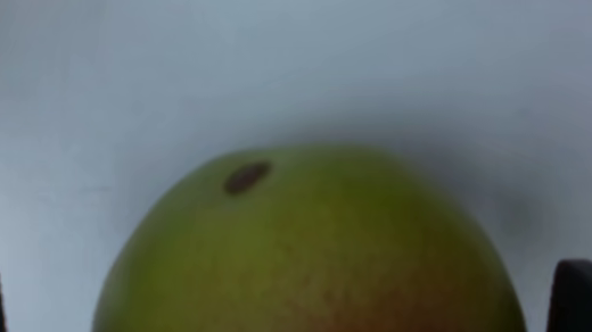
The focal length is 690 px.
[request] With depth held fixed, what translation aligns the gripper with the pear? Answer in cm. A rough figure will do.
[reply] 0 centimetres to the right; 2 centimetres up
